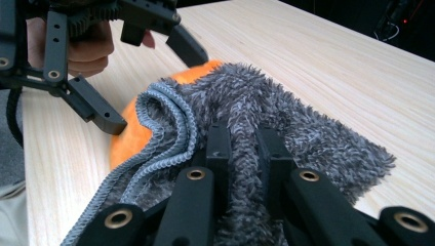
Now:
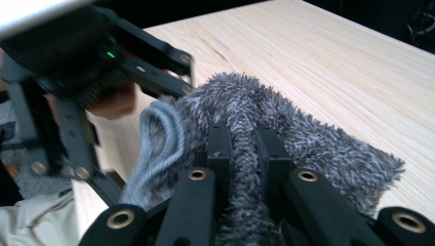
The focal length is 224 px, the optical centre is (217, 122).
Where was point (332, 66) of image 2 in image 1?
[300, 53]
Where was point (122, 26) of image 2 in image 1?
out of view
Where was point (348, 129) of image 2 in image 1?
[312, 106]
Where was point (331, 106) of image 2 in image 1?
[298, 86]
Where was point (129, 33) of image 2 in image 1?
out of view
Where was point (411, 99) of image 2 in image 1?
[371, 81]
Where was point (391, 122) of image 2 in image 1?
[353, 99]
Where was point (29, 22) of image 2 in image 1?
out of view
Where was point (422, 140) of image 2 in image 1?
[380, 115]
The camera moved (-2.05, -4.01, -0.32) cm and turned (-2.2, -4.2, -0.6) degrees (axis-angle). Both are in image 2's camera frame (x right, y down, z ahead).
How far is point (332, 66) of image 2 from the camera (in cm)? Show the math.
Same point in image 1: (300, 53)
Lens distortion: small
Corrected for the turn = (300, 53) rotated by (2.2, 4.2, 0.6) degrees = (321, 42)
Disparity in y = 42 − 66 = -24 px
Pixels from centre = 42 − 122 = -80 px
Depth = (focal length × move down − pixels from centre × move ahead) / disparity = (224 × (-4.01) − (-80) × (-0.32)) / (-24) = (-898.24 − 25.6) / (-24) = -923.84 / (-24) = 38.5 cm
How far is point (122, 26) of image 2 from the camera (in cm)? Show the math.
Same point in image 1: out of view, so can't triangulate
Depth by eye ≈ 14.4 cm
